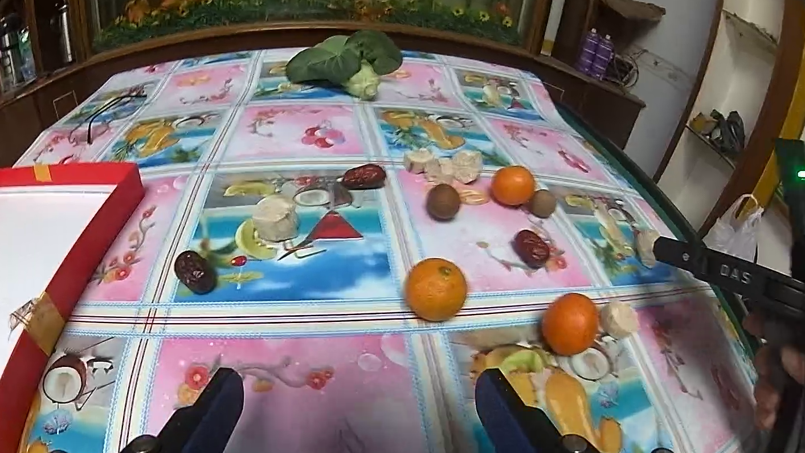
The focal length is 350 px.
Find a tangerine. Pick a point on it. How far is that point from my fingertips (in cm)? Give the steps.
Where the fingertips would meet: pixel (358, 369), depth: about 13.1 cm
Tangerine: pixel (434, 284), depth: about 16.4 cm
Forward = object depth - fingertip depth = 16.4 - 13.1 = 3.3 cm
Right of the fingertips: about 3.6 cm
Down from the fingertips: about -3.2 cm
Distance = sqrt(forward^2 + right^2 + down^2) = sqrt(3.3^2 + 3.6^2 + (-3.2)^2) = 5.8 cm
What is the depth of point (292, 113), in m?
0.342
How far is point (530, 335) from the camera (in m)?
0.177
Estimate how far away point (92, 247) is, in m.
0.173
